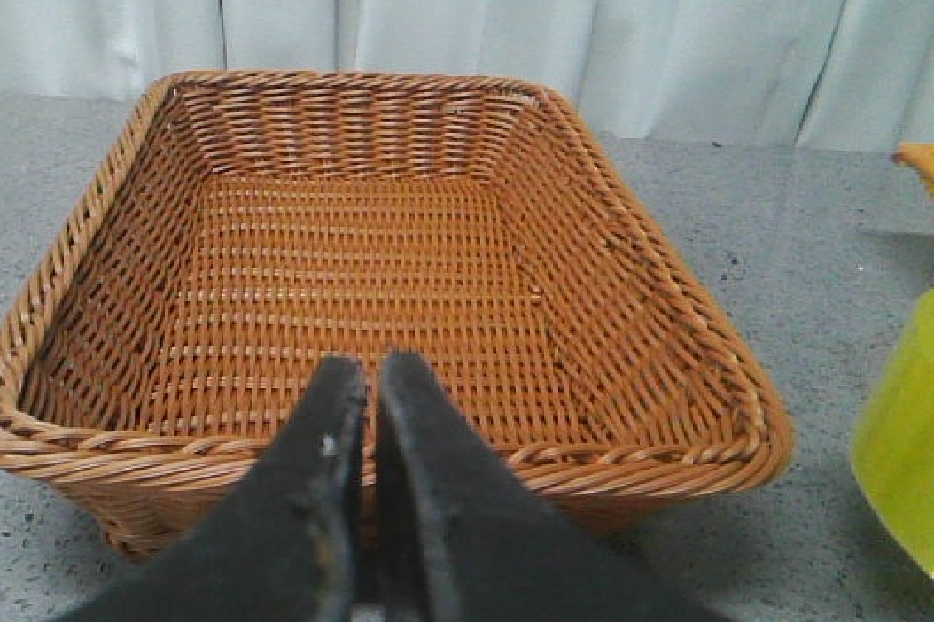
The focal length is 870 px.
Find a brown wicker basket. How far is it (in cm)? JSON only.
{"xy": [270, 220], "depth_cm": 47.2}
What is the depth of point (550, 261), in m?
0.418
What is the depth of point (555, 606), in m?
0.057
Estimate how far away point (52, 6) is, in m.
0.630
